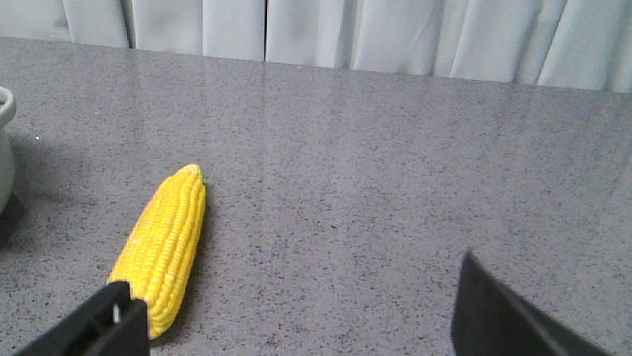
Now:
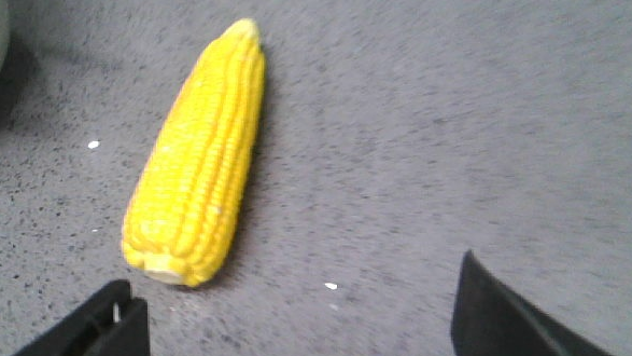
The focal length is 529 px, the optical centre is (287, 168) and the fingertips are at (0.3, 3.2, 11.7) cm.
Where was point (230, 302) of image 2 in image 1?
[180, 352]
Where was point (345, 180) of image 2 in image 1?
[266, 268]
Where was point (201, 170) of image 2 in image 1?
[161, 252]
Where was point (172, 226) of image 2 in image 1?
[140, 286]
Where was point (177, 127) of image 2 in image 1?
[142, 228]
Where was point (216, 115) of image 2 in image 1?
[171, 219]
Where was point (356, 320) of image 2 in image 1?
out of view
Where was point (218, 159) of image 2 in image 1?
[172, 245]
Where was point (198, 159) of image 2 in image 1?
[159, 245]
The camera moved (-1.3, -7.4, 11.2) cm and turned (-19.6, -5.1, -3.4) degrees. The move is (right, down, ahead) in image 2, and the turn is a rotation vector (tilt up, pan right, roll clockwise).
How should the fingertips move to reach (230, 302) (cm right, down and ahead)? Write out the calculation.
Same point in image 1: (180, 352)
Lens distortion: small
Without the rotation = (180, 352) rotated by (19.6, 5.1, 3.4) degrees = (228, 158)
Shift in y = 158 - 302 = -144 px
Pixels from centre = 158 - 168 = -10 px
Depth = (focal length × move down - pixels from centre × move ahead) / shift = (529 × (-7.4) - (-10) × 11.2) / (-144) = (-3914.6 - (-112)) / (-144) = -3802.6 / (-144) = 26.4 cm
Right of the camera = (x - centre x) × depth / focal length = (230 - 287) × 26.4 / 529 = -2.8 cm
Down from the camera = (y - centre y) × depth / focal length = (302 - 168) × 26.4 / 529 = 6.7 cm
Offset = (right, down, depth) - fingertips = (-2.8, 6.7, 26.4) - (0.3, 3.2, 11.7) = (-3.1, 3.5, 14.7) cm
Would the fingertips close on that exact spot? no
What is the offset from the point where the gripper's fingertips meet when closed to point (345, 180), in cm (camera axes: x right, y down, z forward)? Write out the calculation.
Same point in image 1: (266, 268)
Lens distortion: small
Without the rotation = (266, 268) rotated by (19.6, 5.1, 3.4) degrees = (313, 85)
Shift in y = 85 - 180 = -95 px
Pixels from centre = 85 - 168 = -83 px
Depth = (focal length × move down - pixels from centre × move ahead) / shift = (529 × (-7.4) - (-83) × 11.2) / (-95) = (-3914.6 - (-929.6)) / (-95) = -2985 / (-95) = 31.4 cm
Right of the camera = (x - centre x) × depth / focal length = (345 - 287) × 31.4 / 529 = 3.4 cm
Down from the camera = (y - centre y) × depth / focal length = (180 - 168) × 31.4 / 529 = 0.7 cm
Offset = (right, down, depth) - fingertips = (3.4, 0.7, 31.4) - (0.3, 3.2, 11.7) = (3.1, -2.5, 19.7) cm
Would the fingertips close on that exact spot? no
